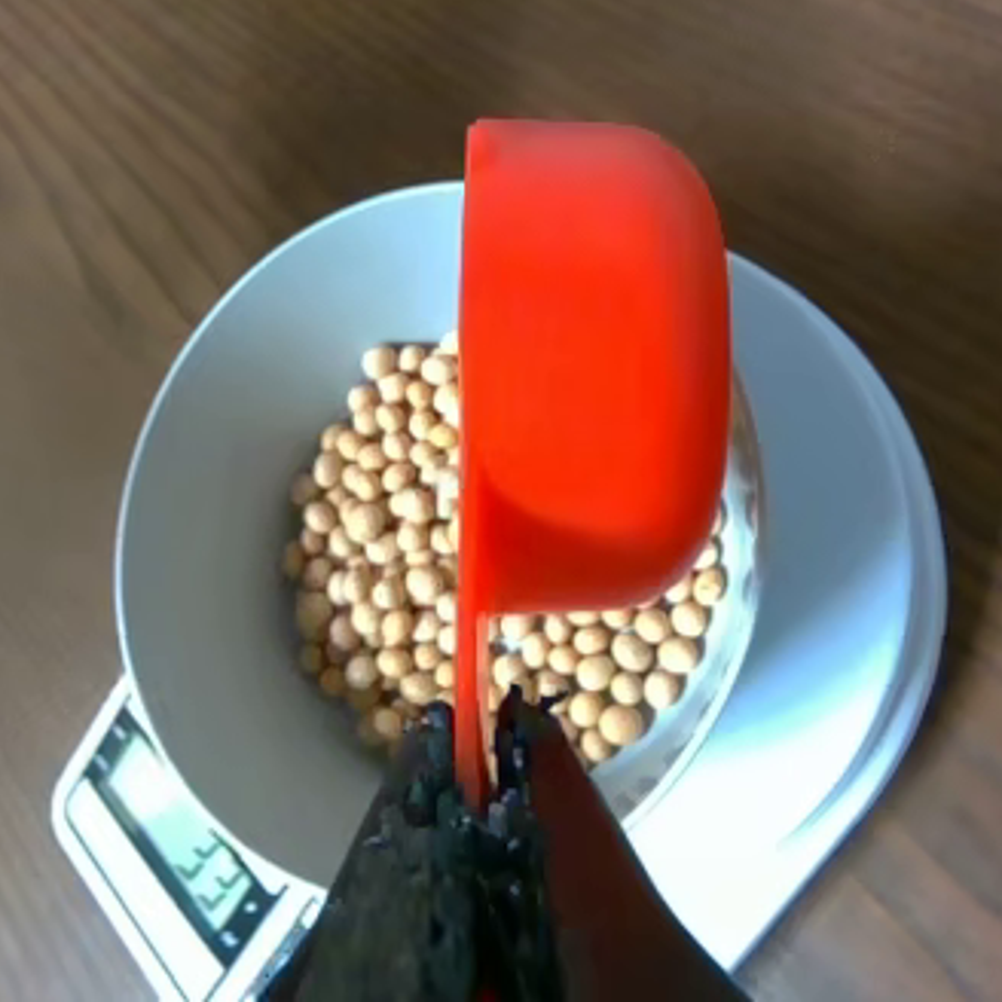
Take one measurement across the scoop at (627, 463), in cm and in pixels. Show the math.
Physical size ≈ 2.8 cm
Endpoints: (461, 462), (721, 464)
Size in the image = √((721 − 461)² + (464 − 462)²) = 260 px
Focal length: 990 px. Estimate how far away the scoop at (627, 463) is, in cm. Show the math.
Depth = focal length × physical size ÷ size in the image = 990 × 2.8 ÷ 260 = 10.7 cm
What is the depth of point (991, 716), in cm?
19.2
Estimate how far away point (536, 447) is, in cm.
10.1
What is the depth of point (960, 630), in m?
0.197
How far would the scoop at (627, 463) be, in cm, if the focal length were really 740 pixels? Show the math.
Depth = focal length × physical size ÷ size in the image = 740 × 2.8 ÷ 260 = 8.0 cm
